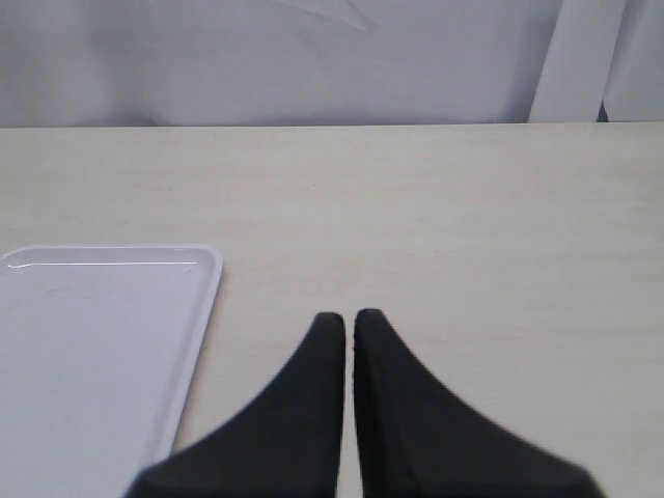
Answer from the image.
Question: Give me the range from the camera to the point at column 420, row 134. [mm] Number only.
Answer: 691

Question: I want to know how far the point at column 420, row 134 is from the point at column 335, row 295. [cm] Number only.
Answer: 35.0

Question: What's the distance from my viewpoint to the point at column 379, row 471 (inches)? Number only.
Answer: 2.9

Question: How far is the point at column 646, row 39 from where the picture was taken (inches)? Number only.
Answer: 25.8

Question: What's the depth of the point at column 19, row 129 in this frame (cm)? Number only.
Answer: 70.2

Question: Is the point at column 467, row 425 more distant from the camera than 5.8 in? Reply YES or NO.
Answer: NO

